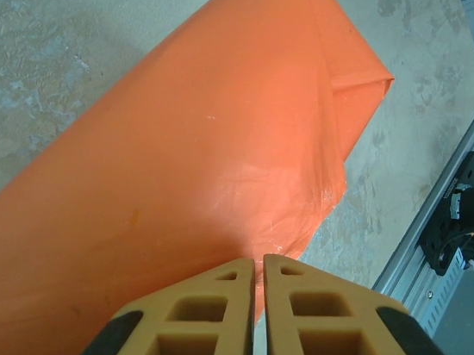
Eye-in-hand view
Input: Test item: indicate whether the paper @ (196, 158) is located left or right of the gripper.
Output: It's left for the paper @ (196, 158).
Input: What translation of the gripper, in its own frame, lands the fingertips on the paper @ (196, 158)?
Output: The gripper should go 1.5 cm left, 3.2 cm up and 0.6 cm forward.
